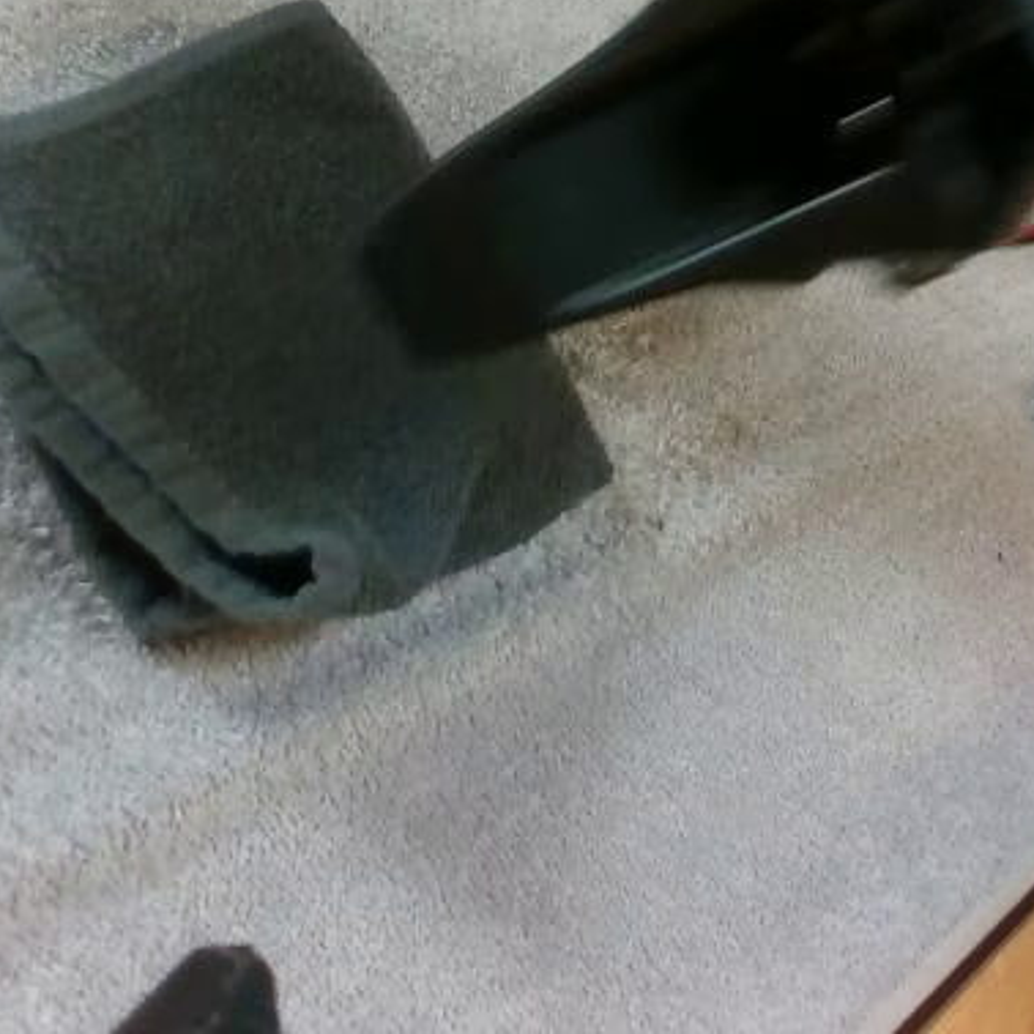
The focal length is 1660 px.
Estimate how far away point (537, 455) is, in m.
0.433
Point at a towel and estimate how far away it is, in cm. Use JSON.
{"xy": [231, 307], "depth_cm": 39.6}
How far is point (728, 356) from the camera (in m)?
0.510
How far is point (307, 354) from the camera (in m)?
0.402
